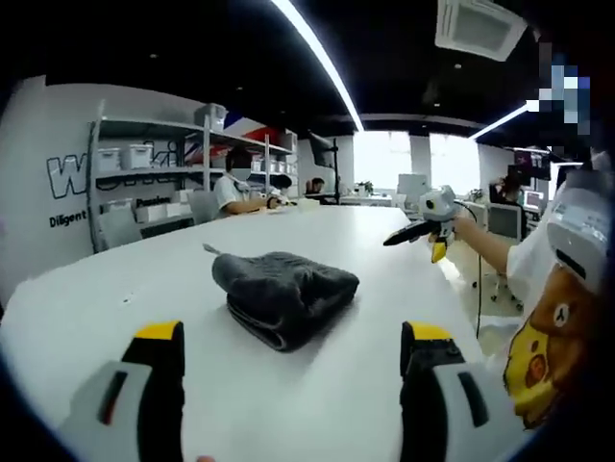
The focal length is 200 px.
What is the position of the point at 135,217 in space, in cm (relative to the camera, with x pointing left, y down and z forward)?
(210.2, -19.3, 189.7)

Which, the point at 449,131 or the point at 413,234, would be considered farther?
the point at 449,131

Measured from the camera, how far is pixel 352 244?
25.53 inches

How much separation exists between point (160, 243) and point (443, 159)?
687.0 centimetres

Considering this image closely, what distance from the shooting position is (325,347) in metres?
0.220

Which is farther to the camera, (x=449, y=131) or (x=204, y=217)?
(x=449, y=131)

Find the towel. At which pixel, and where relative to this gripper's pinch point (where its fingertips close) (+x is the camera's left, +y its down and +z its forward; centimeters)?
(284,297), offset (1.7, 2.0, 8.5)

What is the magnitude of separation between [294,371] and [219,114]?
3.178 m

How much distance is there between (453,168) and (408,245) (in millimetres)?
6324

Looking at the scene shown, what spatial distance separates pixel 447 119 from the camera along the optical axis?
4.096 meters

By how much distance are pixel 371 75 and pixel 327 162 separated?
2440 millimetres

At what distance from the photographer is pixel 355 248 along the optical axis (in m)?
0.605

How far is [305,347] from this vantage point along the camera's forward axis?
0.725ft

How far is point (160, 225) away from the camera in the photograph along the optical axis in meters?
2.178

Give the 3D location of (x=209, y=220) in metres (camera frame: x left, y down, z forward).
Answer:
(0.881, -0.109, 1.772)

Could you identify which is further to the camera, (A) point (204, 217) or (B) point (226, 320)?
(A) point (204, 217)

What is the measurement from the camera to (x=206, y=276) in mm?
423

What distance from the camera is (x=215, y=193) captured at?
1.599 metres
